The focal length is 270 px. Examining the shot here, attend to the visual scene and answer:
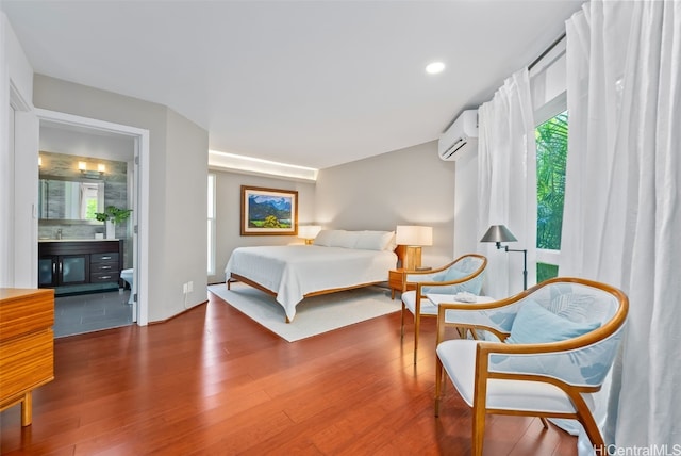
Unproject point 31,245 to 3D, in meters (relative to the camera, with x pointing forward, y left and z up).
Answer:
(2.42, 2.77, -0.16)

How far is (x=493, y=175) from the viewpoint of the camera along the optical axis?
8.88 feet

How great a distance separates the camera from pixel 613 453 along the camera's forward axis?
1229mm

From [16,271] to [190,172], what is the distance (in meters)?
1.88

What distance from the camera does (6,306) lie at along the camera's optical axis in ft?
4.42

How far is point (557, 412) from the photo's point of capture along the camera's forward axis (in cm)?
116

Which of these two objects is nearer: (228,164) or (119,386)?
(119,386)

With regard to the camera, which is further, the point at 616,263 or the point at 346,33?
the point at 346,33

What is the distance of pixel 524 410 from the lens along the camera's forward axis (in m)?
1.18

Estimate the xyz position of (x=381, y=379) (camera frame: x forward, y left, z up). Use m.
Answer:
(2.06, -0.31, -1.16)

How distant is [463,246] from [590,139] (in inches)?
93.7

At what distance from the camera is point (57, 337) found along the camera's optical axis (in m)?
2.68

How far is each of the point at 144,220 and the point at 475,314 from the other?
11.2ft

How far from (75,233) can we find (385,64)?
565cm

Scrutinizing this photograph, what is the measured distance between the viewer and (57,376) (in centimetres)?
202

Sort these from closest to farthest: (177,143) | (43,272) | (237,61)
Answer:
(237,61), (177,143), (43,272)

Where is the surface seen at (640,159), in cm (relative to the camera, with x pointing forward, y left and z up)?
(121, -135, 31)

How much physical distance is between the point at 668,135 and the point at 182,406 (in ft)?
9.33

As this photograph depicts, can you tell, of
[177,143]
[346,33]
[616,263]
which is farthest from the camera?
[177,143]

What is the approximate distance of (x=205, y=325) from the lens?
311 cm

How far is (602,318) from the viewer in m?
1.28

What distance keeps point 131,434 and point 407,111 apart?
3.66 m

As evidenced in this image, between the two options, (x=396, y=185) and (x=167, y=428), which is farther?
(x=396, y=185)
